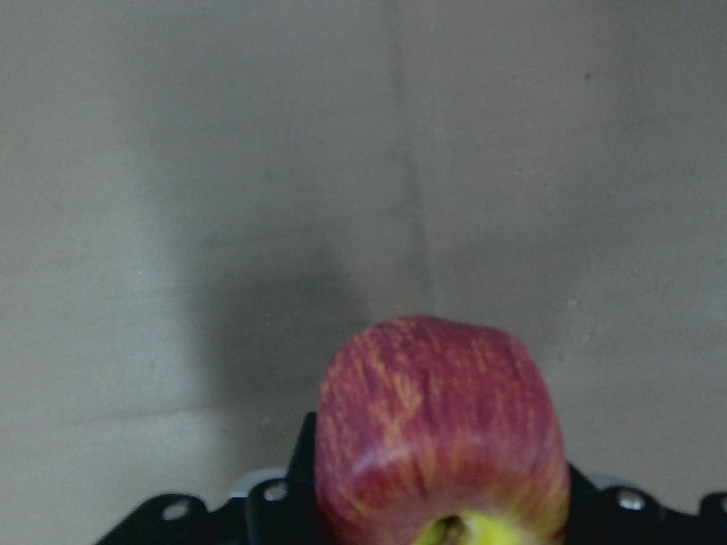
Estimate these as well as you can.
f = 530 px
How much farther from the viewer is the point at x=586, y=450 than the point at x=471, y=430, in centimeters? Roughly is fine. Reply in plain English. Around 8cm, I think.
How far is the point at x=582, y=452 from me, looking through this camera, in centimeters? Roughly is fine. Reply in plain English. Its depth is about 18cm.
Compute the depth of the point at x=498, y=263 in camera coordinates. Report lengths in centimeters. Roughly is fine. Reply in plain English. About 17cm.
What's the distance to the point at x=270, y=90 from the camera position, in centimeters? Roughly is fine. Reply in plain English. Close to 17cm.
